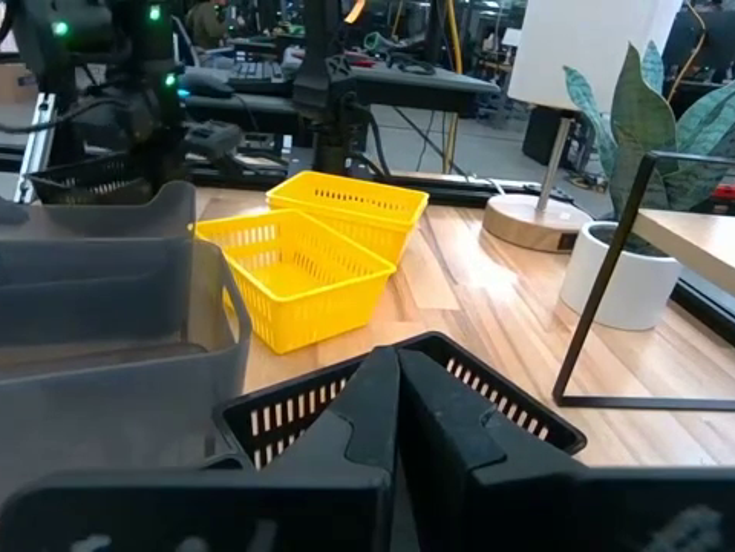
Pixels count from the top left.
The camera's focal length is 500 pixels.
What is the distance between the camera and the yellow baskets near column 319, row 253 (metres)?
That's 0.475 m.
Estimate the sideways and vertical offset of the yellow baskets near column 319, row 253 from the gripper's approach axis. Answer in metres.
The gripper should go 0.043 m to the left and 0.090 m down.
